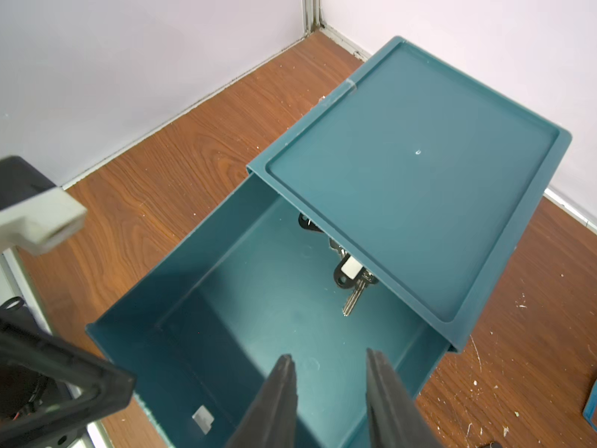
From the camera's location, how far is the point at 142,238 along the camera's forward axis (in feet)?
1.446

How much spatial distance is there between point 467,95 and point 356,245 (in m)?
0.185

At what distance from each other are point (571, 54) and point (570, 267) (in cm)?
30.6

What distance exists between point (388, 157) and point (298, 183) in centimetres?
8.3

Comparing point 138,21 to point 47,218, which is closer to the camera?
point 47,218

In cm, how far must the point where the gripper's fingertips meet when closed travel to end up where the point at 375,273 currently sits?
9.3

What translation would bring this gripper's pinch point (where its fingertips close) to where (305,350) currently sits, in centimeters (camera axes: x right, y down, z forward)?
(0.1, 7.3, 16.9)

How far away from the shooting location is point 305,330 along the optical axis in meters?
0.268

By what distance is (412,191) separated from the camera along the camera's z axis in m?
0.201

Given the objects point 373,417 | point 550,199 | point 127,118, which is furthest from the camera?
point 127,118

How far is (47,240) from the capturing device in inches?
6.66

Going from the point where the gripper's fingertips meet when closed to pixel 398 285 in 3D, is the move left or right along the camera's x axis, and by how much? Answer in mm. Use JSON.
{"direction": "right", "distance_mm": 62}

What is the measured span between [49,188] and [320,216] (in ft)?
0.596

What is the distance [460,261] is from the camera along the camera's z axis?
0.174m

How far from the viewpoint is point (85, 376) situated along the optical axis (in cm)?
13.9

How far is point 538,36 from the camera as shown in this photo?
12.35 inches

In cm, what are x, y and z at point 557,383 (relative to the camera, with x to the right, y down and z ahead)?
(36.4, 20.9, 32.5)

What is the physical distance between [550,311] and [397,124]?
395mm

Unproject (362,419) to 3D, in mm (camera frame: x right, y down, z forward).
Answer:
(64, 179, 242)

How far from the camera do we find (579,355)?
1.107 ft

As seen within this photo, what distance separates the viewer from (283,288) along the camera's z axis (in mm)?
279

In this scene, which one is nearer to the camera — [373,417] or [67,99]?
[373,417]

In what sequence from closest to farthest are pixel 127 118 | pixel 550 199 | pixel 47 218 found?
1. pixel 47 218
2. pixel 550 199
3. pixel 127 118

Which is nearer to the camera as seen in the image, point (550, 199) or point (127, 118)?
point (550, 199)

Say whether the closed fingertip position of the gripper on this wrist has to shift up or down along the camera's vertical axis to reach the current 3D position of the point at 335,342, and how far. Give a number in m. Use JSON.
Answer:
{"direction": "down", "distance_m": 0.066}

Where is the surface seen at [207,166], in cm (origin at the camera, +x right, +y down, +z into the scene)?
(-17.6, -10.5, 50.4)

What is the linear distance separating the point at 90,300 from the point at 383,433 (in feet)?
1.568
